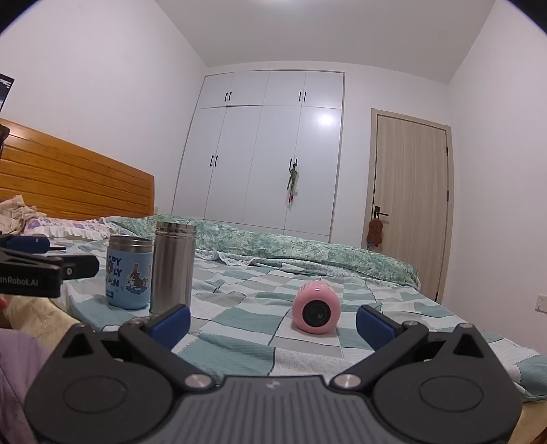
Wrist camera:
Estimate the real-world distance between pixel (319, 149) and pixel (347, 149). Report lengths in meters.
0.267 m
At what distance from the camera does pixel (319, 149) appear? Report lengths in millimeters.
2292 mm
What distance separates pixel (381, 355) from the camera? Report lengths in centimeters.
6.8 cm
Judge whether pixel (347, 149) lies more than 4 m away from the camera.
no
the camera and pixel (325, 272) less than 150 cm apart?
yes
